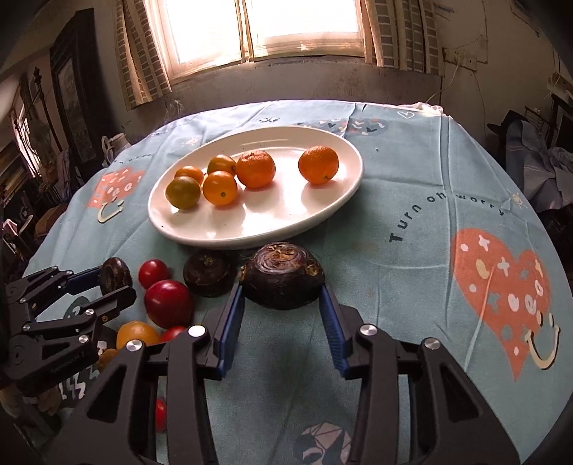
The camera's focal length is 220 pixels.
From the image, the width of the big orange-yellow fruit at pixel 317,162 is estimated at four centimetres.
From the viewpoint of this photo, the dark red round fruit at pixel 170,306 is thirteen centimetres away.
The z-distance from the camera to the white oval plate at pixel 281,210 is twenty-two centimetres.
